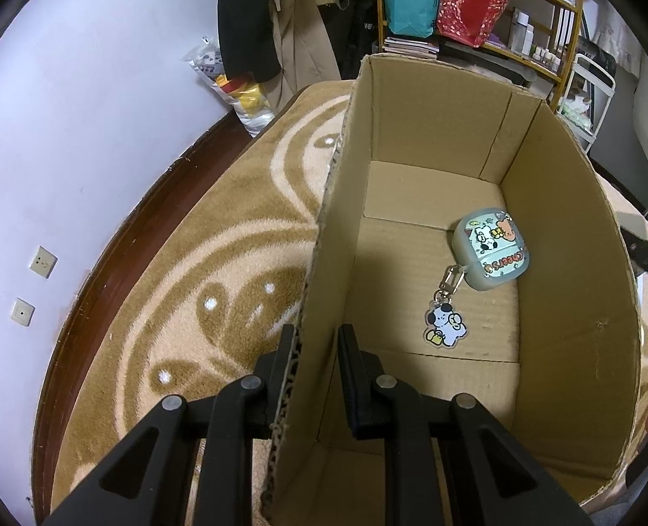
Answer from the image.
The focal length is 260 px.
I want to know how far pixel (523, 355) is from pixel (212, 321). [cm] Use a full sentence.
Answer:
distance from pixel (523, 355) to pixel (212, 321) is roughly 23.6 centimeters
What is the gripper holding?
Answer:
Nothing; its jaws are open
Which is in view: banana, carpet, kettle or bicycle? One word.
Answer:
Carpet
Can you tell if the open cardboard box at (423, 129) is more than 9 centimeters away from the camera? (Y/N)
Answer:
Y
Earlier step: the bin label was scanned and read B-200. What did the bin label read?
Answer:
The bin label read B-200.
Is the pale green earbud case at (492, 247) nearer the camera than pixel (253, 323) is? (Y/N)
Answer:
Y
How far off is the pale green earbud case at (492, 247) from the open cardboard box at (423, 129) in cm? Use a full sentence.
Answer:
From the open cardboard box at (423, 129) to the pale green earbud case at (492, 247) it is 10.9 centimeters.
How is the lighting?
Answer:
Bright and fairly even
